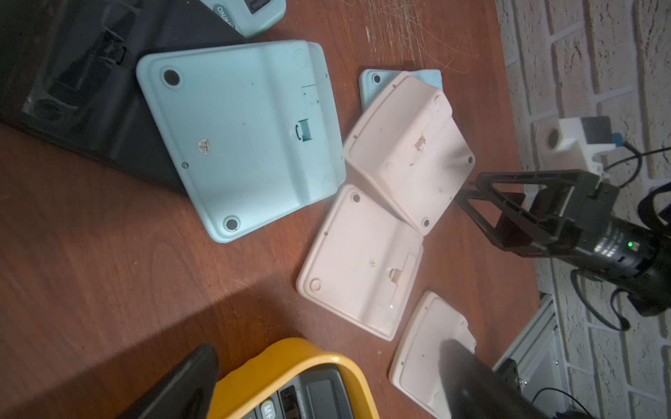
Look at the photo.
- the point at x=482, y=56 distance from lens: 41 cm.
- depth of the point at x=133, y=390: 16 cm.
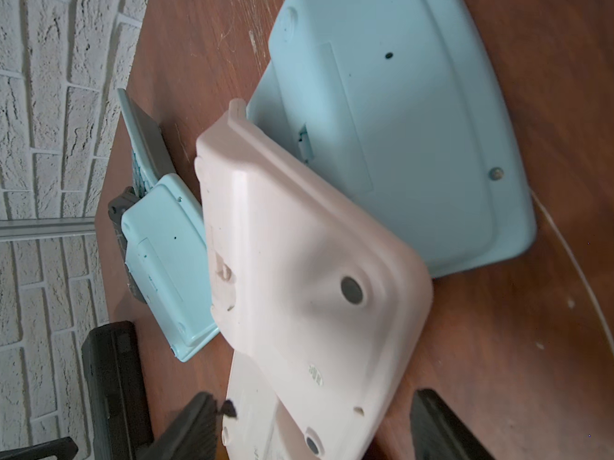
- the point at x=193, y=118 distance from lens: 29 cm.
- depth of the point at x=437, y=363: 12 cm.
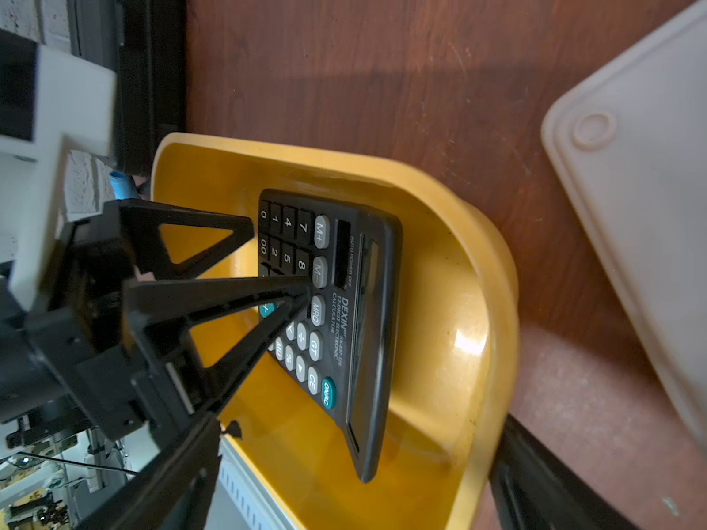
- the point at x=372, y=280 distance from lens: 13 cm.
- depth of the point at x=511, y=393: 7 cm.
